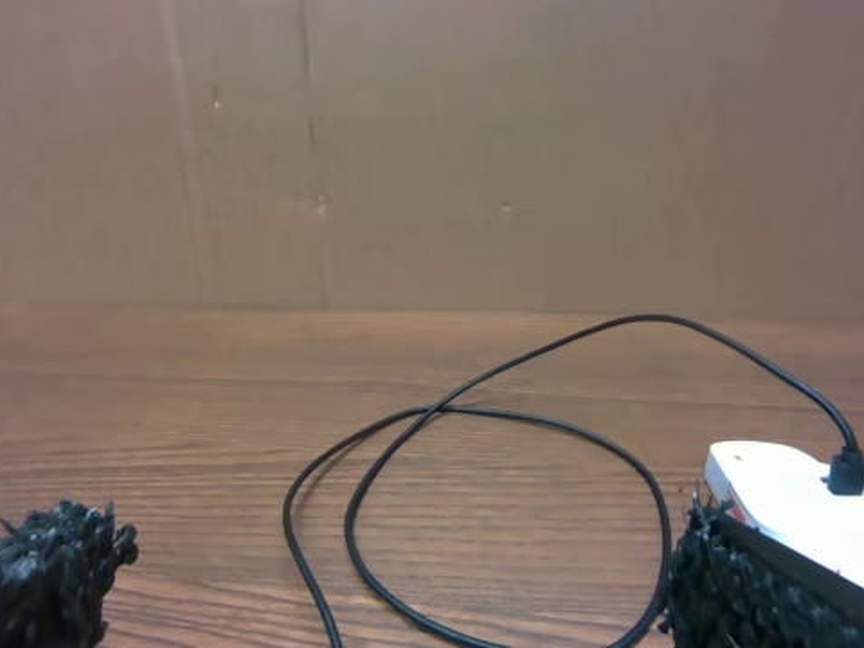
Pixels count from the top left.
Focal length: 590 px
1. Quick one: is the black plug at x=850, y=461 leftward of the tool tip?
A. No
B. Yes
A. No
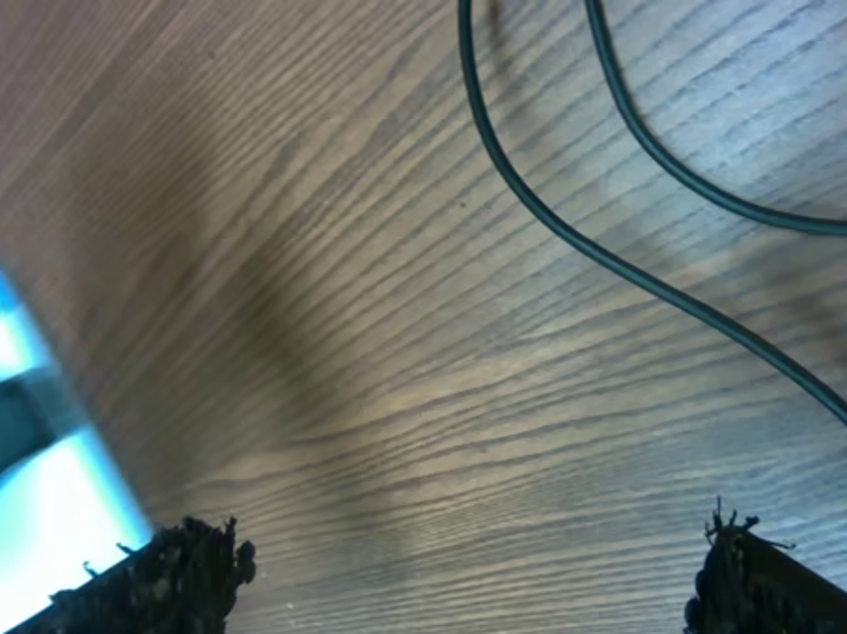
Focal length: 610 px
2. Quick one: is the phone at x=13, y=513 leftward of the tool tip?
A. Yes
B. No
A. Yes
